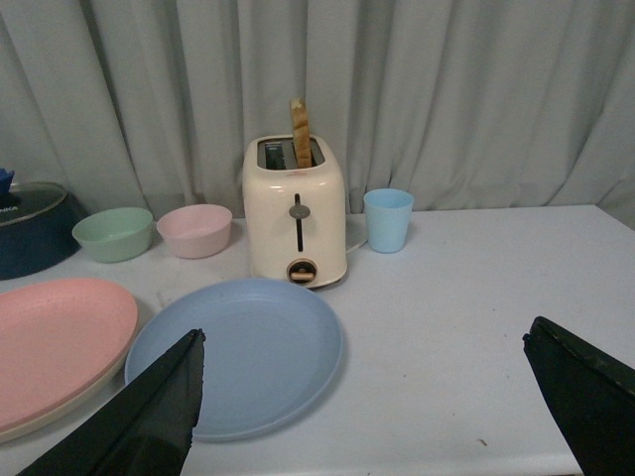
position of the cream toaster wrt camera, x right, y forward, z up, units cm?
(-2.8, 47.2, 4.7)

